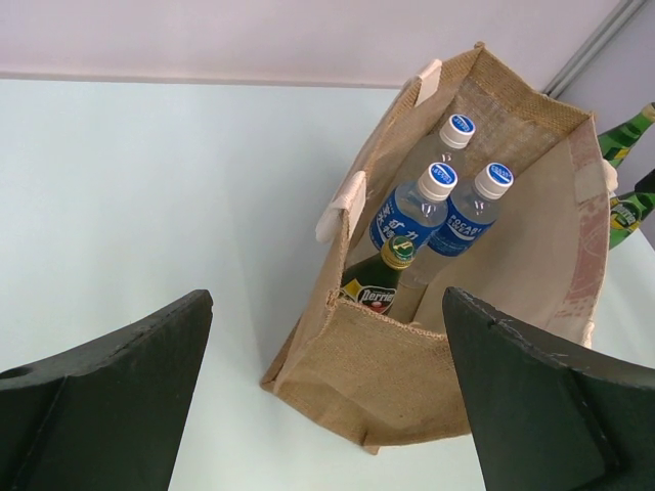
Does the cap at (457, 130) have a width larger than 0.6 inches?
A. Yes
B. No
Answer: A.
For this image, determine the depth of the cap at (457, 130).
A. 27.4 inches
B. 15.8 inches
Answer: B.
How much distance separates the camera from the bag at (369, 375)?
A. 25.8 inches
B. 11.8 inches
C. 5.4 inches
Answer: B.
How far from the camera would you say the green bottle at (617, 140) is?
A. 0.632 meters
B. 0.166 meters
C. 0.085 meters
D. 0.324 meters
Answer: A.
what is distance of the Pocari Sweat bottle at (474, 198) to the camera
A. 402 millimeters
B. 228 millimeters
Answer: A.
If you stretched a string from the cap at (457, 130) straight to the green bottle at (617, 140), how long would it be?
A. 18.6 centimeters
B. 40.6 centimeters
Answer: B.
